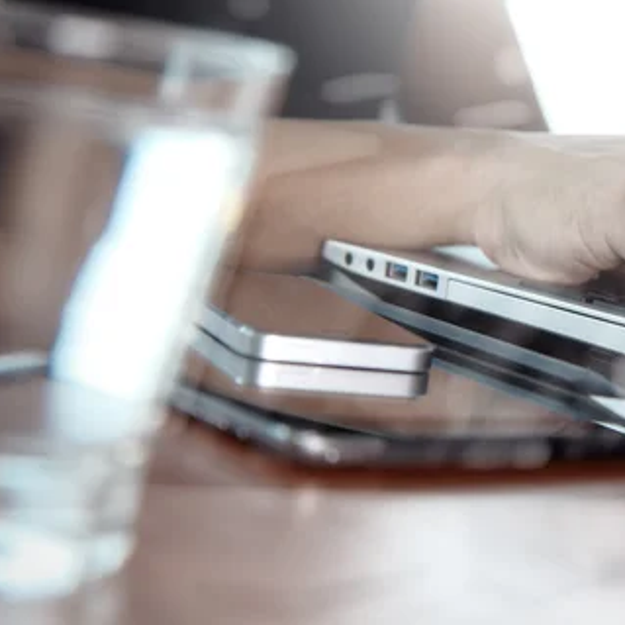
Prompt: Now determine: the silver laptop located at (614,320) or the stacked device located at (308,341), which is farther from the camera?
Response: silver laptop

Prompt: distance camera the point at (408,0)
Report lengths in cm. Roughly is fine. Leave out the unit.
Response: 101

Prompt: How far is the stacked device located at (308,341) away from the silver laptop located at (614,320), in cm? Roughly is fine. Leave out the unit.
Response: 15

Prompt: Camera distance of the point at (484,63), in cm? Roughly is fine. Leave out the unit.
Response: 96

